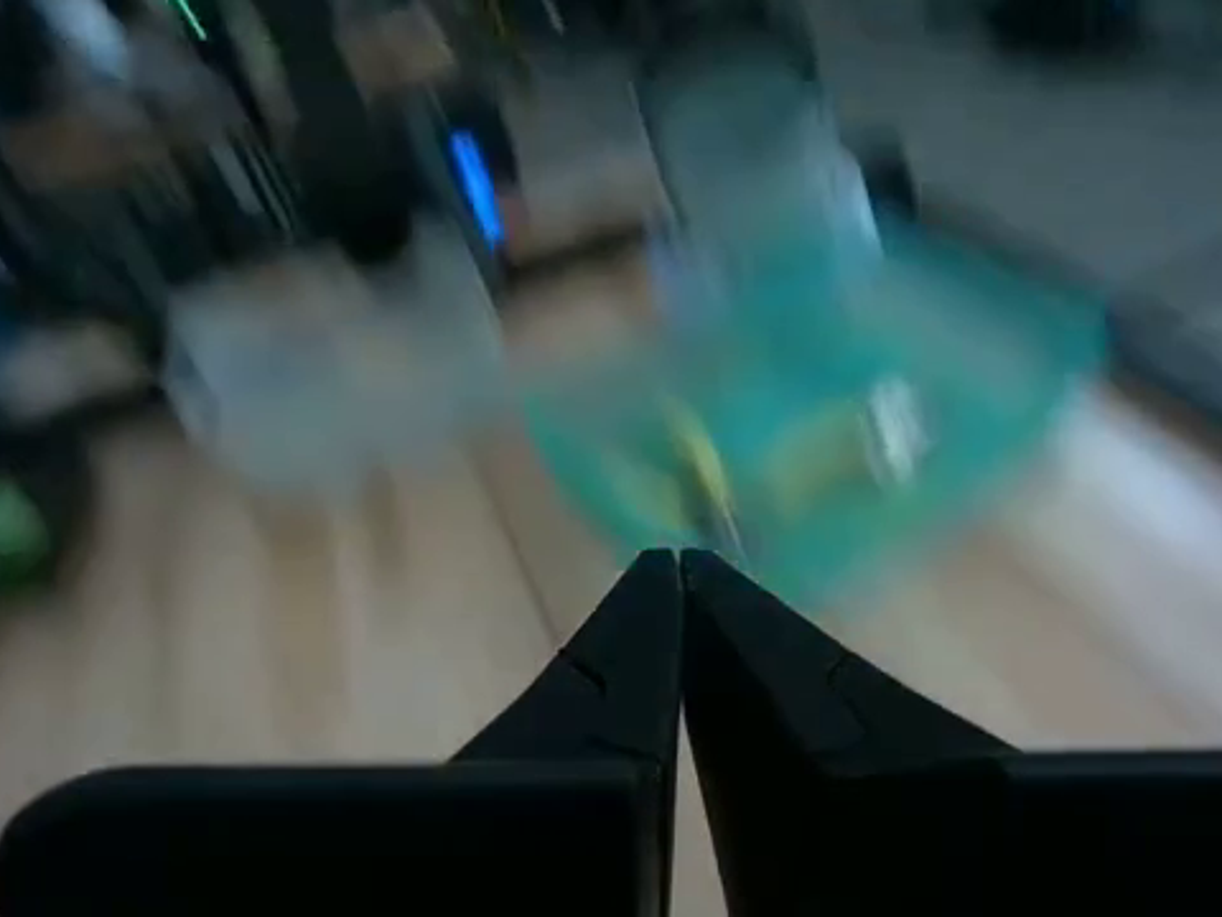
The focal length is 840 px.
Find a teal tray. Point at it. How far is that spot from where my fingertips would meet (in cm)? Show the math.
Where the fingertips would meet: pixel (691, 597), depth ≈ 10.9 cm
Teal tray: pixel (925, 317), depth ≈ 49.7 cm
Ahead = object depth - fingertip depth = 49.7 - 10.9 = 38.8 cm
Right of the fingertips ≈ 17.8 cm
Down from the fingertips ≈ -10.1 cm
Total distance = √(ahead² + right² + down²) = √(38.8² + 17.8² + (-10.1)²) = 43.9 cm
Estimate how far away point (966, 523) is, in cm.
39.4
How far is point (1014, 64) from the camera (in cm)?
293.6
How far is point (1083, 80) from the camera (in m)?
2.74
